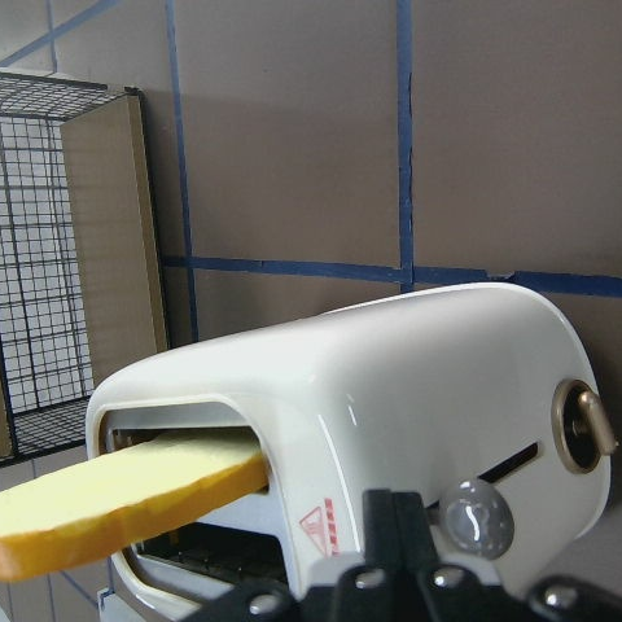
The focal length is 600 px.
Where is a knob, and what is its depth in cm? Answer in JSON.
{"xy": [476, 516], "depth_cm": 17.5}
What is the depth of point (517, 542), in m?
0.219
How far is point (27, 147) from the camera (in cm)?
66.0
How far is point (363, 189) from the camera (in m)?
0.378
